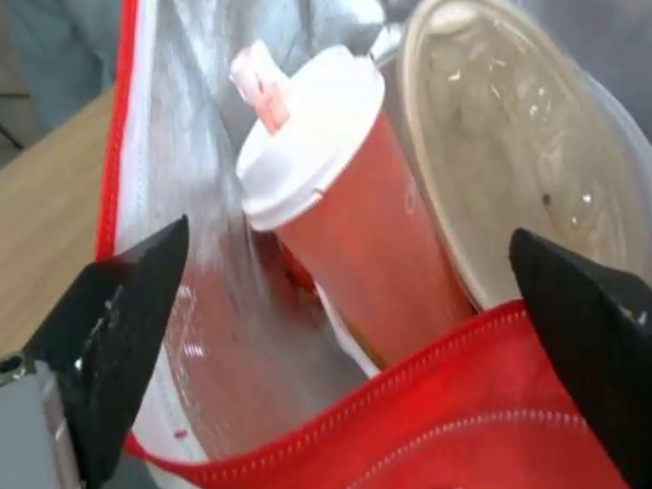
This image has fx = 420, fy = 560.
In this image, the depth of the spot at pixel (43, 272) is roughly 31.6 cm.
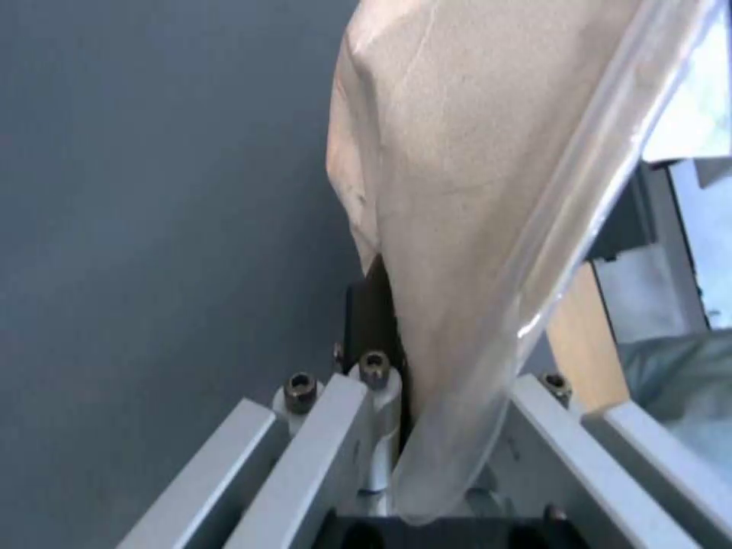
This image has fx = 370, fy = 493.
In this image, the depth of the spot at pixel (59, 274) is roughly 10.1 cm.
